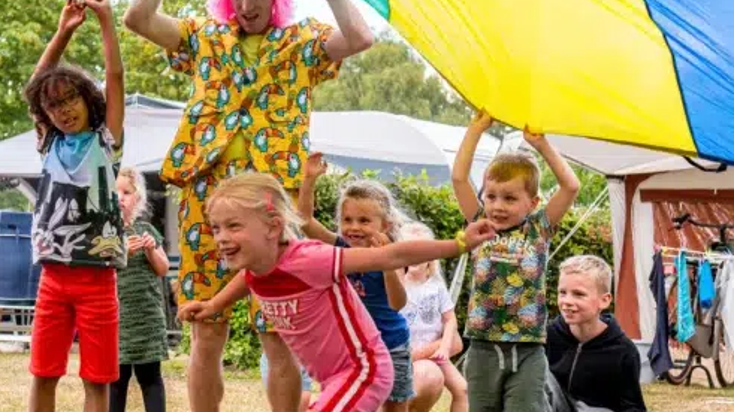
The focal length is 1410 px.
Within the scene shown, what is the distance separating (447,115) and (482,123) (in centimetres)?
5385

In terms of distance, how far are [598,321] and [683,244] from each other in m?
6.88

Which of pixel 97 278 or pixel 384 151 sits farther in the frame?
pixel 384 151

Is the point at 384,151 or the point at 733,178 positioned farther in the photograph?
the point at 384,151

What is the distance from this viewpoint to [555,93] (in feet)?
13.5

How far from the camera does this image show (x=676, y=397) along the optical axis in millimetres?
10273

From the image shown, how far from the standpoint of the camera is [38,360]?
183 inches

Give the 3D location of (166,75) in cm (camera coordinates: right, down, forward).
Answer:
(-398, -260, 2793)

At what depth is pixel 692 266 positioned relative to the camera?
37.0 feet

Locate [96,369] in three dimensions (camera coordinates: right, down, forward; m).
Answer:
(-0.90, 0.55, 4.67)

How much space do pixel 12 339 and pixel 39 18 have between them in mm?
15748

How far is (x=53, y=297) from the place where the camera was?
4.67 metres

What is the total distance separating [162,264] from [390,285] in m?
2.20

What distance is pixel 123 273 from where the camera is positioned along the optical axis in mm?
6681

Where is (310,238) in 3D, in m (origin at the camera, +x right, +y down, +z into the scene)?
(-0.17, 0.10, 4.32)

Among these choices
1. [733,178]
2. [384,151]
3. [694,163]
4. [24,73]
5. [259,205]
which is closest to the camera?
[259,205]

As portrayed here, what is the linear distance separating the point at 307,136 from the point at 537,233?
0.86m

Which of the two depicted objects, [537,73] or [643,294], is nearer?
[537,73]

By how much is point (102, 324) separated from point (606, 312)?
9.40 ft

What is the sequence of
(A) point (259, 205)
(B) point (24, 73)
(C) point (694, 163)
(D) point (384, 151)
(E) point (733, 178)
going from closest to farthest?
(A) point (259, 205)
(C) point (694, 163)
(E) point (733, 178)
(D) point (384, 151)
(B) point (24, 73)

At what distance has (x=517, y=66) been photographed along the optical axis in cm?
414

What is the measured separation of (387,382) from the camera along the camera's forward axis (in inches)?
145

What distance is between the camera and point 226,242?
3594mm
